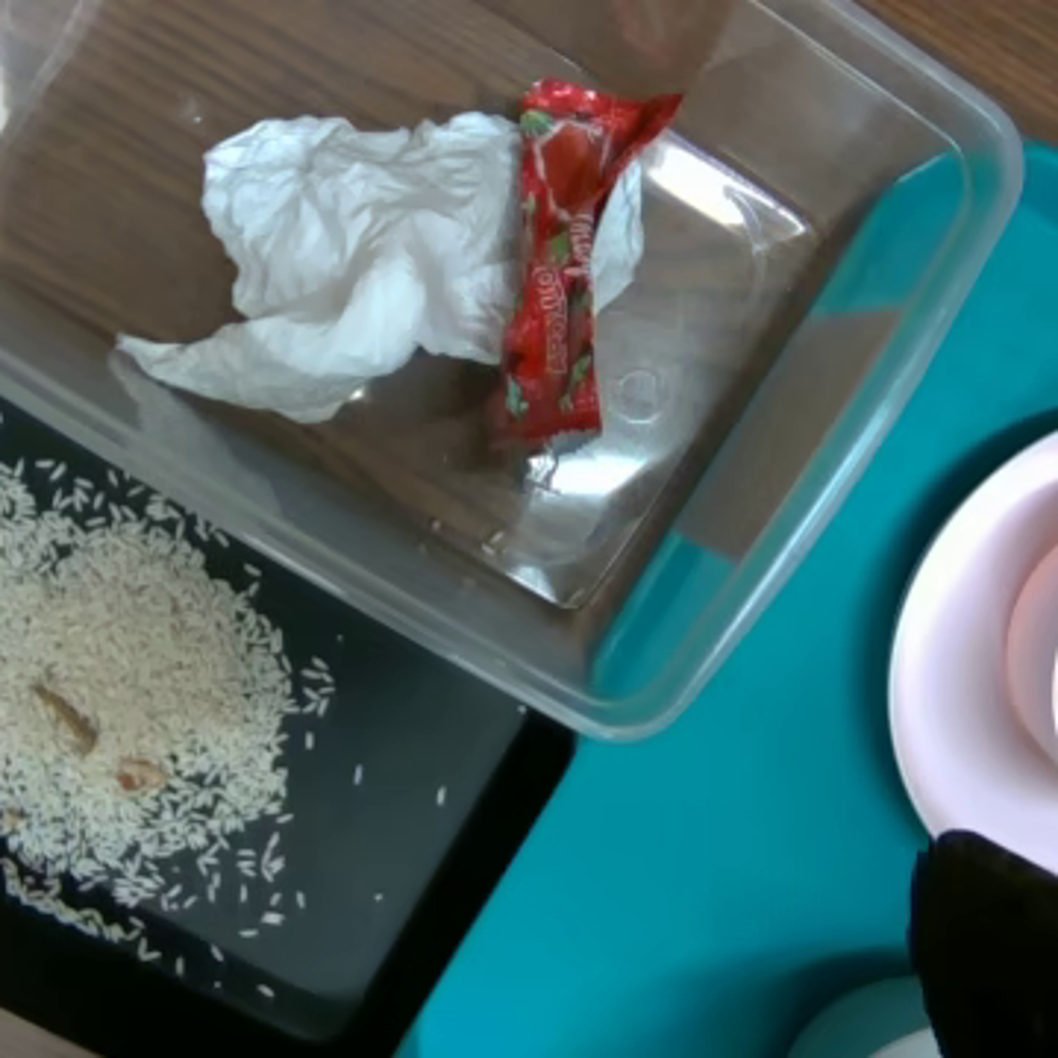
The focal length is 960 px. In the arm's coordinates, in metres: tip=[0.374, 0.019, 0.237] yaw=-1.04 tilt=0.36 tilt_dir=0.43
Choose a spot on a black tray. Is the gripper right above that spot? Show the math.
Black tray: pixel (421, 724)
Going straight down, the gripper lands at: (435, 600)
Gap right in the picture ≈ -0.004 m
Gap up in the picture ≈ -0.059 m
Picture right, in the arm's axes = (cos(yaw), sin(yaw)) = (cos(-1.04), sin(-1.04)) = (0.506, -0.862)
Picture up, in the arm's axes = (-sin(yaw), cos(yaw)) = (0.862, 0.506)
Move = gap right · picture right + gap up · picture up = -0.004 · (0.506, -0.862) + (-0.059) · (0.862, 0.506) = (-0.053, -0.026) m
Goal = tip + move = (0.374, 0.019) + (-0.053, -0.026) = (0.321, -0.007) m
Distance to move = √((-0.053)² + (-0.026)²) = 0.059 m
Lined up (within 0.02 m)? 0.059 ≥ 0.02, so no
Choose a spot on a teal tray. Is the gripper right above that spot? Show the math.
Teal tray: pixel (697, 909)
Going straight down, the gripper lands at: (435, 600)
Gap right in the picture ≈ 0.100 m
Gap up in the picture ≈ -0.130 m
Picture right, in the arm's axes = (cos(yaw), sin(yaw)) = (cos(-1.04), sin(-1.04)) = (0.506, -0.862)
Picture up, in the arm's axes = (-sin(yaw), cos(yaw)) = (0.862, 0.506)
Move = gap right · picture right + gap up · picture up = 0.100 · (0.506, -0.862) + (-0.130) · (0.862, 0.506) = (-0.061, -0.152) m
Goal = tip + move = (0.374, 0.019) + (-0.061, -0.152) = (0.313, -0.133) m
Distance to move = √((-0.061)² + (-0.152)²) = 0.164 m
Lined up (within 0.02 m)? 0.164 ≥ 0.02, so no
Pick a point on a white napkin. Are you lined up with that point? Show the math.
White napkin: pixel (362, 218)
Going straight down, the gripper lands at: (435, 600)
Gap right in the picture ≈ -0.022 m
Gap up in the picture ≈ 0.107 m
Picture right, in the arm's axes = (cos(yaw), sin(yaw)) = (cos(-1.04), sin(-1.04)) = (0.506, -0.862)
Picture up, in the arm's axes = (-sin(yaw), cos(yaw)) = (0.862, 0.506)
Move = gap right · picture right + gap up · picture up = -0.022 · (0.506, -0.862) + 0.107 · (0.862, 0.506) = (0.081, 0.073) m
Goal = tip + move = (0.374, 0.019) + (0.081, 0.073) = (0.455, 0.092) m
Distance to move = √(0.081² + 0.073²) = 0.109 m
Lined up (within 0.02 m)? 0.109 ≥ 0.02, so no
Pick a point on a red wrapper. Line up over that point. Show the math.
Red wrapper: pixel (586, 127)
Going straight down, the gripper lands at: (435, 600)
Gap right in the picture ≈ 0.047 m
Gap up in the picture ≈ 0.141 m
Picture right, in the arm's axes = (cos(yaw), sin(yaw)) = (cos(-1.04), sin(-1.04)) = (0.506, -0.862)
Picture up, in the arm's axes = (-sin(yaw), cos(yaw)) = (0.862, 0.506)
Move = gap right · picture right + gap up · picture up = 0.047 · (0.506, -0.862) + 0.141 · (0.862, 0.506) = (0.145, 0.031) m
Goal = tip + move = (0.374, 0.019) + (0.145, 0.031) = (0.519, 0.050) m
Distance to move = √(0.145² + 0.031²) = 0.148 m
Already lined up (within 0.02 m)? 0.148 ≥ 0.02, so no
